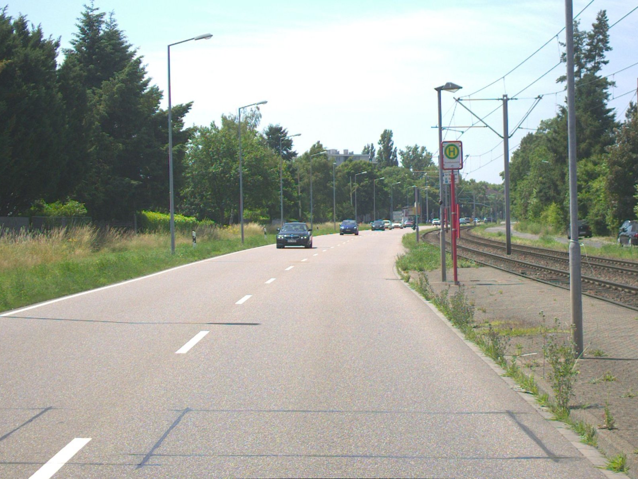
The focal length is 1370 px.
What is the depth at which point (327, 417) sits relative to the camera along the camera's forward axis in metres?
10.7

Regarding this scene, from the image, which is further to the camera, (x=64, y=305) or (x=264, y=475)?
(x=64, y=305)

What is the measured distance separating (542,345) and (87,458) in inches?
324

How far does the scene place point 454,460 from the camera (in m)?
8.88

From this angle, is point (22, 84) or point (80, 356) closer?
point (80, 356)

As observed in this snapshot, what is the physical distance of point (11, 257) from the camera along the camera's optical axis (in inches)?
1509

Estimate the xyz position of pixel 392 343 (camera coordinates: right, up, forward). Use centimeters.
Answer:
(92, -129, 1709)

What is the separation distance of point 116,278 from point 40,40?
3366 centimetres

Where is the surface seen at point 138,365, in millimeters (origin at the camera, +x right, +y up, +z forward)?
(-1893, -1312, 14400)

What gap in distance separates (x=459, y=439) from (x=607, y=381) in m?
3.06

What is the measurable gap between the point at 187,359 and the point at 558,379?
170 inches

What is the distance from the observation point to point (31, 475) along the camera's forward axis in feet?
27.3

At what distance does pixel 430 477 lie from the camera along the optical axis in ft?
27.4

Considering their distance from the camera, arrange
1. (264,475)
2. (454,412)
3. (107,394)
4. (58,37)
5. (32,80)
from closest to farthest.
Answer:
(264,475), (454,412), (107,394), (32,80), (58,37)

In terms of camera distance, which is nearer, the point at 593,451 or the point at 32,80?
the point at 593,451

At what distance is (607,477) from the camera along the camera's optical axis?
8502mm

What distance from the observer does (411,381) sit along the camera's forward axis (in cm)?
1338

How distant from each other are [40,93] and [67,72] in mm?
4077

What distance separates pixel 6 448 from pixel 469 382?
5376 mm

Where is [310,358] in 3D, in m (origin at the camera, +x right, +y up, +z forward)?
(-0.10, -1.32, 15.27)

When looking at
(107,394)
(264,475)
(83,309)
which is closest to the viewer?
(264,475)

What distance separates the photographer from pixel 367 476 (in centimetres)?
828

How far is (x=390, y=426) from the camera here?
1040 centimetres
